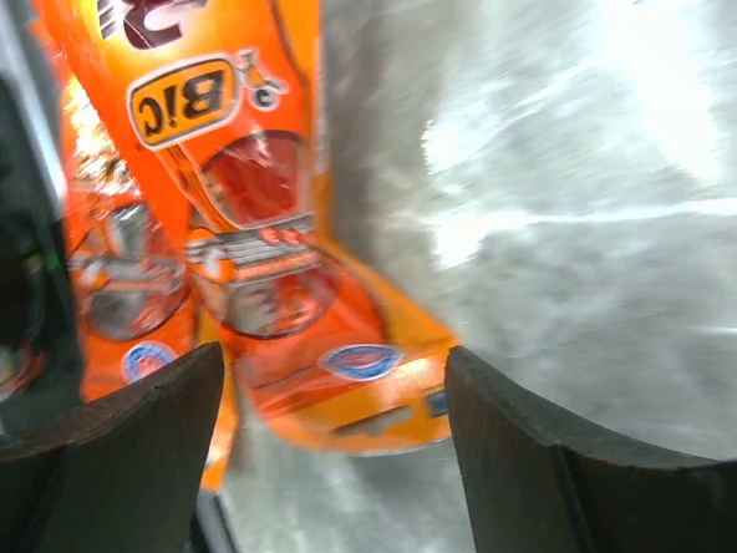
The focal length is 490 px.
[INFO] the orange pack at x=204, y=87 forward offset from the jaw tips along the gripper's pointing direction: 1.1 inches.
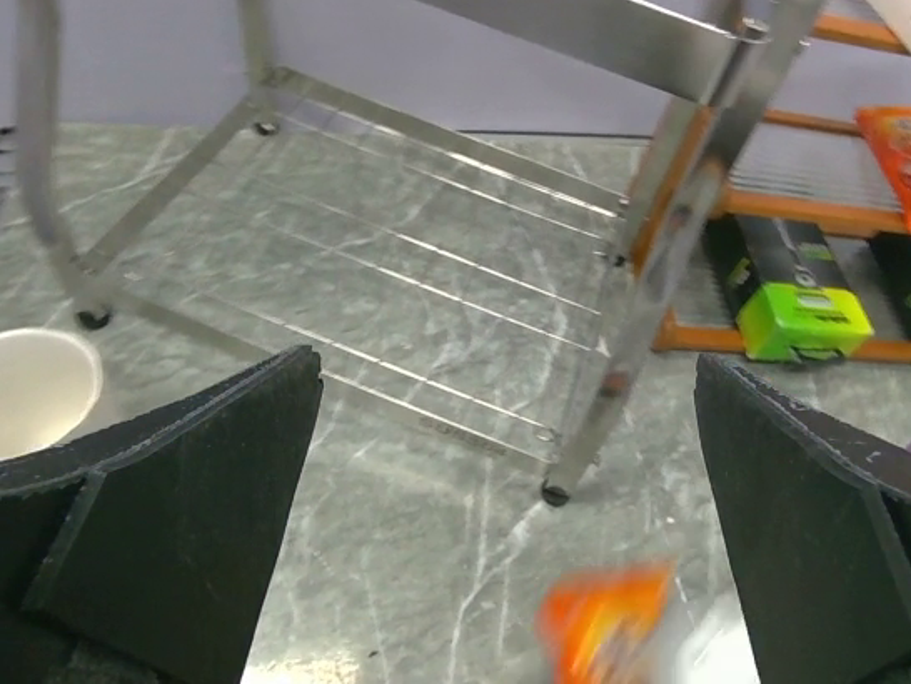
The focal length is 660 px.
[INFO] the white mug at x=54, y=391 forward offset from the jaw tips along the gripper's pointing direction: 4.5 inches.
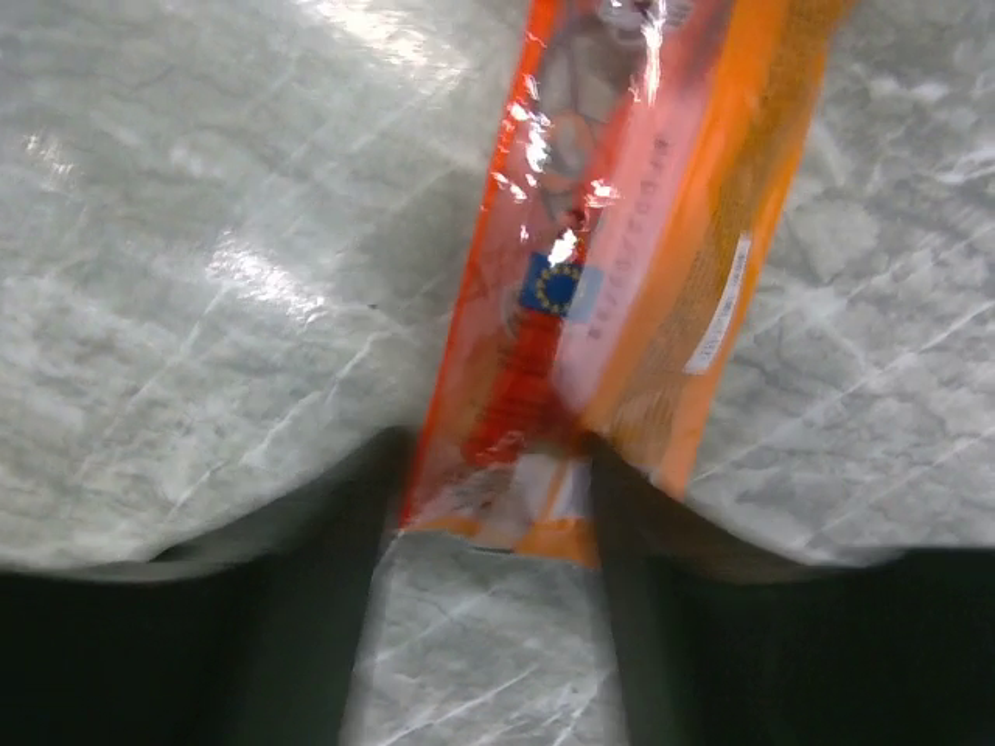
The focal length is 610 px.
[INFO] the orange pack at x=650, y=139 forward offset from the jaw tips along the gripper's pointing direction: 1.0 inches.
